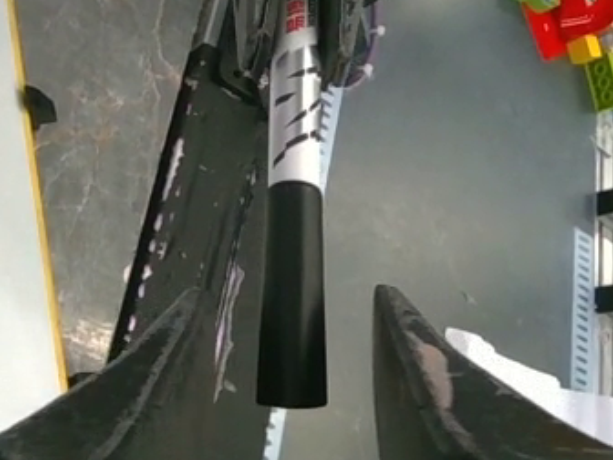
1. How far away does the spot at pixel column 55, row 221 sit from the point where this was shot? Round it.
Maybe 46cm.
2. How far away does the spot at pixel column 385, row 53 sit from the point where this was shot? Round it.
Maybe 68cm.
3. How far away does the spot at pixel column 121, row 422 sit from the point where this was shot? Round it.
Maybe 8cm.
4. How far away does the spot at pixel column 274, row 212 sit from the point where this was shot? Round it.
Maybe 15cm.
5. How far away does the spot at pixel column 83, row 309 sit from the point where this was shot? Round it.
Maybe 46cm.
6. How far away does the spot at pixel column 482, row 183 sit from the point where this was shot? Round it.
Maybe 74cm.
